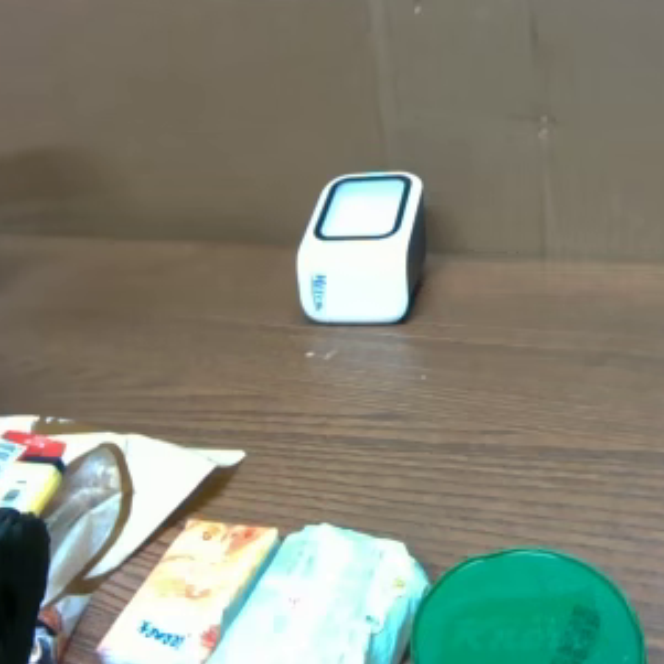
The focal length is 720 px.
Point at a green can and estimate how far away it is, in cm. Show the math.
Position in the image: (526, 620)
Opposite edges: (418, 617), (636, 617)
Size in pixels = 636 - 418 = 218 px
Actual size ≈ 6.2 cm
Depth = focal length · actual size / size in pixels = 720 · 6.2 / 218 = 20.5 cm
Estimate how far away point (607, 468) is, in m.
0.381
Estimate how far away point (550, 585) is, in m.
0.215
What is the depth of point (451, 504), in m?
0.371
